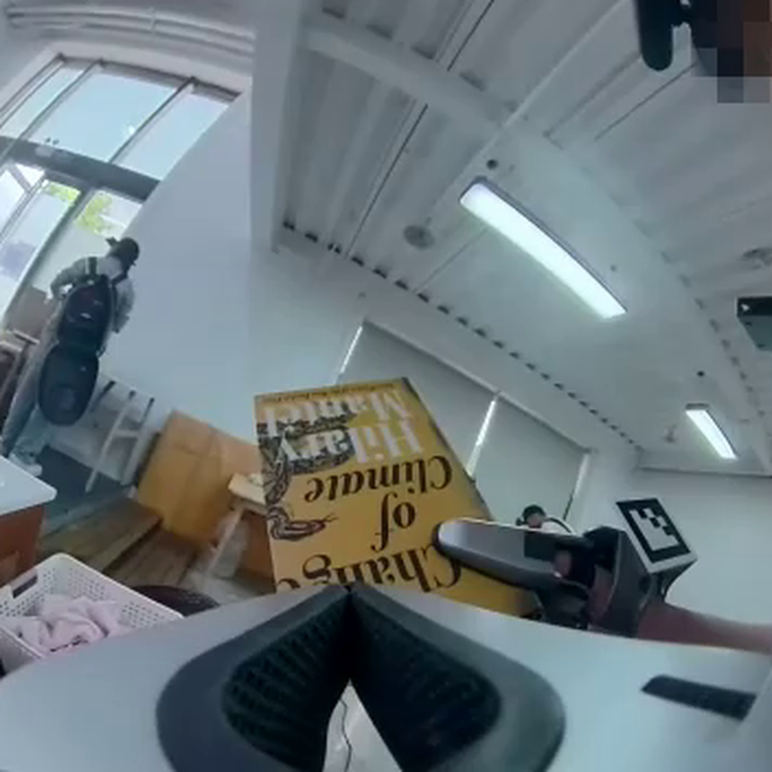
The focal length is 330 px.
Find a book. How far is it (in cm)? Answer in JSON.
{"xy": [356, 509], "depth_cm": 23.9}
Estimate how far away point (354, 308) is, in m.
3.188
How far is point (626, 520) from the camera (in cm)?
18.6
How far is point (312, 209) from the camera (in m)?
2.577
